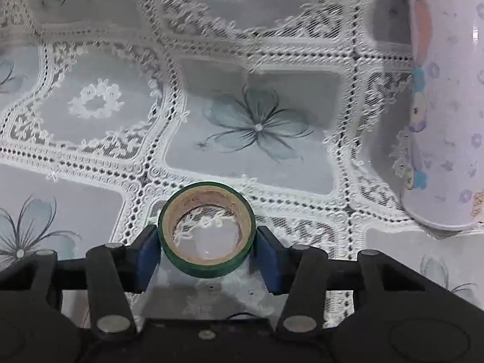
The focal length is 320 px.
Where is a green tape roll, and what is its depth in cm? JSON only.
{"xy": [199, 194], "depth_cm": 15.8}
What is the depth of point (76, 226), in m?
0.17
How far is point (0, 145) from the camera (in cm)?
20.3
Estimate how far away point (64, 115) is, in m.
0.22
